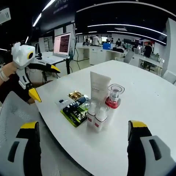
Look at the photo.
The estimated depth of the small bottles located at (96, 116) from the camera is 202 millimeters.
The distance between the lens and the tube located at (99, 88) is 204 millimeters.
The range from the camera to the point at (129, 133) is 82 millimeters.
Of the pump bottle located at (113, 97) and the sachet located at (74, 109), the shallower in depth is the pump bottle.
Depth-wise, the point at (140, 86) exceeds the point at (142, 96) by 98 millimeters.
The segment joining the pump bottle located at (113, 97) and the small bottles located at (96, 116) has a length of 70 millimeters.
